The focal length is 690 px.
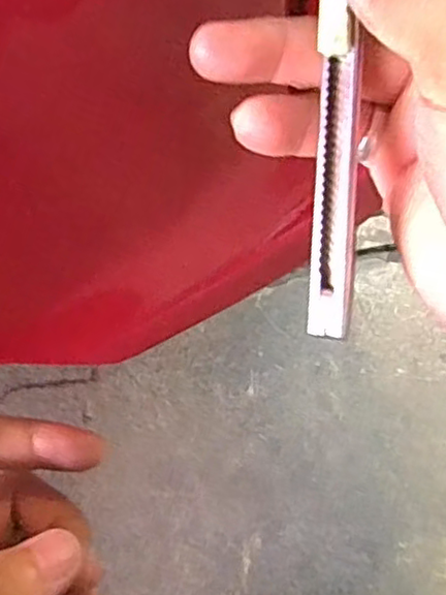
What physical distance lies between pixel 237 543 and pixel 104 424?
195 mm

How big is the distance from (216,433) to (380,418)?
0.568 feet

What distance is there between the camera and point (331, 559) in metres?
0.663

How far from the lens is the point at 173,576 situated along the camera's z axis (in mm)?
662

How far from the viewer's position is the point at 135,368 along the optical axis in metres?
0.804

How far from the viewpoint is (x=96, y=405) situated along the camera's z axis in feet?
2.545

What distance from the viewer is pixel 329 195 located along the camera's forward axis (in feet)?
0.645

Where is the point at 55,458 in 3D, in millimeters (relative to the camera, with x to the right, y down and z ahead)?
(-60, 57, 244)

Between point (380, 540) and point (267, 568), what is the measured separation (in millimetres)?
110

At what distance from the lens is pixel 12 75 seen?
0.925 ft

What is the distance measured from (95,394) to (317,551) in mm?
294

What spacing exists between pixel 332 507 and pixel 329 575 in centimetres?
6.4

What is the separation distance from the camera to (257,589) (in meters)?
0.652

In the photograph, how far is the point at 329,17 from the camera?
18.7 cm

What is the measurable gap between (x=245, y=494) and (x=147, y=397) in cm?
15.6

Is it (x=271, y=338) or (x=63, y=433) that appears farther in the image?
(x=271, y=338)

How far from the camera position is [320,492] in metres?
0.699

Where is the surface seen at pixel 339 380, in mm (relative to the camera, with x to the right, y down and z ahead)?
(126, 92, 775)

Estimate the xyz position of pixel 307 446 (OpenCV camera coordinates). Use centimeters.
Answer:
(8.5, 15.4, 72.4)
